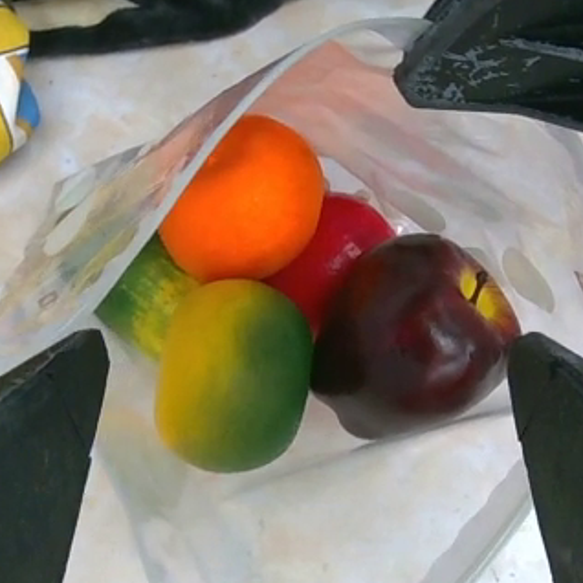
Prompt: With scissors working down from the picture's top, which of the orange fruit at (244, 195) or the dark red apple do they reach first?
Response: the orange fruit

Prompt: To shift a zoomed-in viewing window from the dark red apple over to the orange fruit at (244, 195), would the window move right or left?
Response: left

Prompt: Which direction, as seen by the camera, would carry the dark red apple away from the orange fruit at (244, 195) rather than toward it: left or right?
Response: right

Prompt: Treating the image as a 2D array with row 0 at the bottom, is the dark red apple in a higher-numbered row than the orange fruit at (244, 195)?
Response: no

